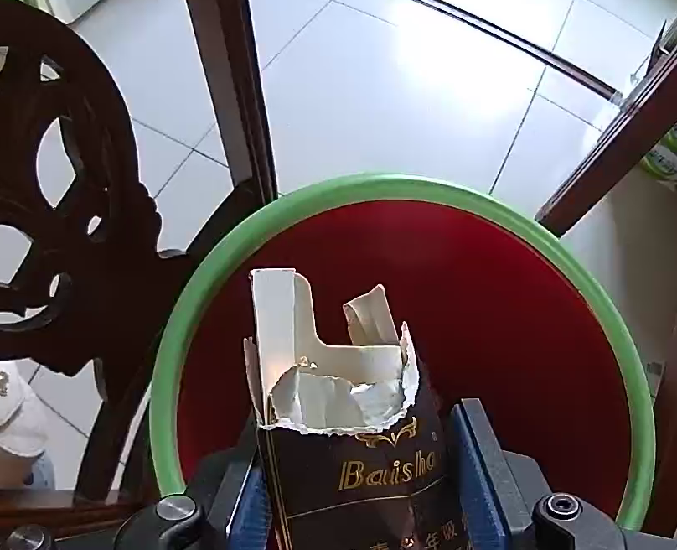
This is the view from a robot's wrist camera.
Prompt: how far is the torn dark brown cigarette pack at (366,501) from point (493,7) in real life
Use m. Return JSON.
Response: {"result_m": 1.52}

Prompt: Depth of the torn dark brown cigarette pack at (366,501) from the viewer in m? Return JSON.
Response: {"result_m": 0.10}

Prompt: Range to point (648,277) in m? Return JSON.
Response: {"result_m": 1.00}

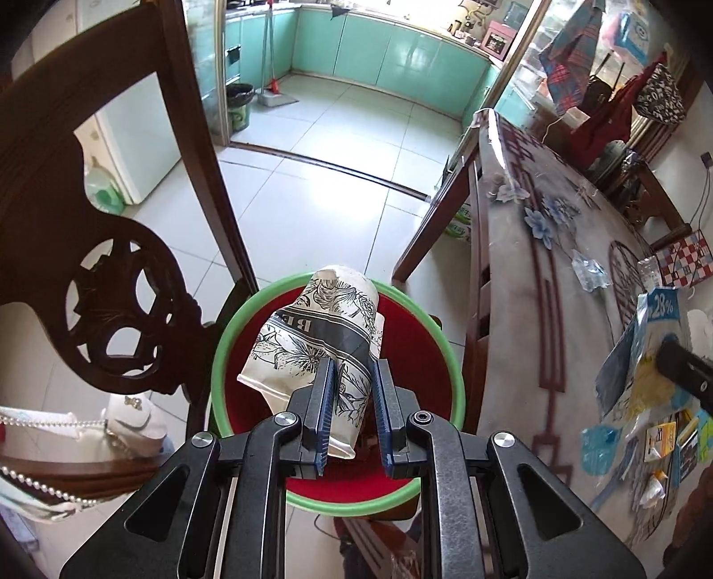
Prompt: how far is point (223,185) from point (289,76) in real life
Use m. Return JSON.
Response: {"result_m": 2.50}

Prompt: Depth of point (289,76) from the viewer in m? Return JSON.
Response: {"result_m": 1.89}

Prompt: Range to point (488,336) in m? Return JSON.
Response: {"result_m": 0.25}

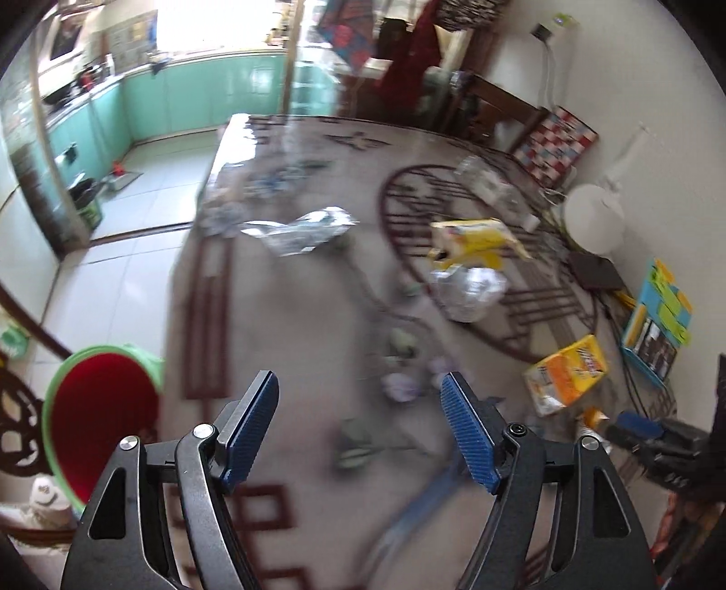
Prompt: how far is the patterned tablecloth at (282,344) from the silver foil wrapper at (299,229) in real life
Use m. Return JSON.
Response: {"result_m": 0.13}

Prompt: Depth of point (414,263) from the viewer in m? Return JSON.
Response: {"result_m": 0.32}

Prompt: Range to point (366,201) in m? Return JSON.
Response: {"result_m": 0.37}

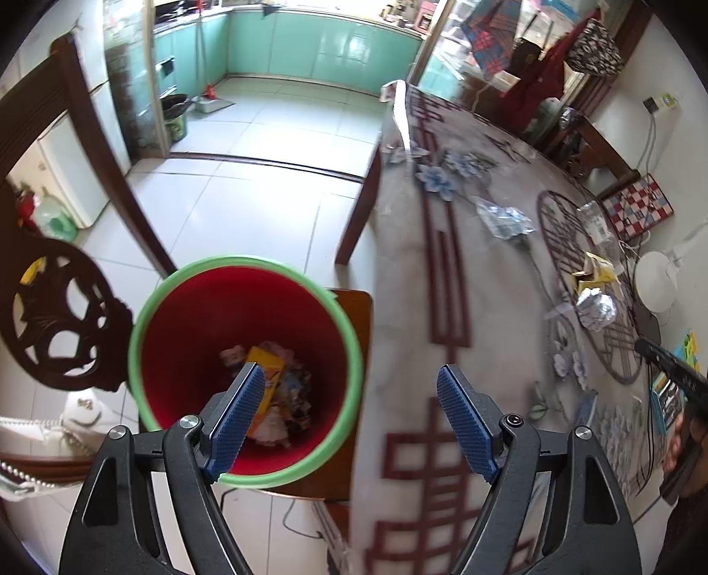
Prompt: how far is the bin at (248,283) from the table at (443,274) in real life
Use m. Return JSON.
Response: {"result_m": 0.22}

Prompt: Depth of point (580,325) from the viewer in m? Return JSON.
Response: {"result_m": 0.27}

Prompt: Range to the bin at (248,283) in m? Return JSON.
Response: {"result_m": 0.31}

